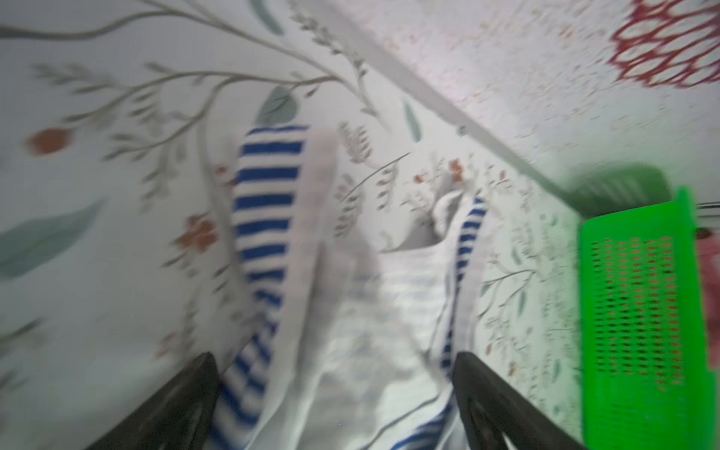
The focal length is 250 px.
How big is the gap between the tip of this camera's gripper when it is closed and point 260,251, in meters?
0.052

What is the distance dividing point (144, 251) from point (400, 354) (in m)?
0.120

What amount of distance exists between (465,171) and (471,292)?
83 millimetres

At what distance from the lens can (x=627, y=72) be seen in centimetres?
19.5

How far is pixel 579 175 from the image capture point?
1.116 feet

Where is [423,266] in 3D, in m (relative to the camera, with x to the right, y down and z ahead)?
(0.049, 0.025, 0.153)

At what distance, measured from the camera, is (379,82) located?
149 mm

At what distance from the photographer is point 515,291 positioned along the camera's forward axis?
22.3 centimetres

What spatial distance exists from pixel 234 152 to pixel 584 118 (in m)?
0.324

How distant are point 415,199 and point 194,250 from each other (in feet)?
0.392

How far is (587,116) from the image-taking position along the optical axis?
0.244 meters

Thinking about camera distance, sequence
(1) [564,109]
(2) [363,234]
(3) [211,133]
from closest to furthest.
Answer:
(3) [211,133] → (2) [363,234] → (1) [564,109]

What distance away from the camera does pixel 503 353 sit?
20.4cm

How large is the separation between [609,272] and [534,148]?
7.25 inches

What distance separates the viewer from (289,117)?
11.6cm

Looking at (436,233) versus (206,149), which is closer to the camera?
(206,149)

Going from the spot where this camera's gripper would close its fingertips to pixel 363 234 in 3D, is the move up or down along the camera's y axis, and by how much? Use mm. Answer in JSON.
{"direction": "up", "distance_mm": 45}

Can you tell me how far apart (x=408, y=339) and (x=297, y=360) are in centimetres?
6.4

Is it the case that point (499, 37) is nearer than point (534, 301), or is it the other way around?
point (499, 37)

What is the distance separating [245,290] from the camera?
0.322ft

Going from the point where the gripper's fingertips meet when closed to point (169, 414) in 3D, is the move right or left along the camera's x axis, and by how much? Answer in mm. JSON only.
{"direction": "left", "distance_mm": 47}

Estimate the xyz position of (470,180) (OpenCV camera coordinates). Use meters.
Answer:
(0.096, -0.030, 0.191)

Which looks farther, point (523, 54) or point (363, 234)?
point (523, 54)

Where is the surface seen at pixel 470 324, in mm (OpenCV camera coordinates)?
(84, 63, 166)

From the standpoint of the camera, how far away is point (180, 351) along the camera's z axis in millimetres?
86

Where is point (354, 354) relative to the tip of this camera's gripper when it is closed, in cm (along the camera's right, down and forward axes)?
(0.5, 0.9, 2.7)

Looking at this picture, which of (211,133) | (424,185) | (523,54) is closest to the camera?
(211,133)
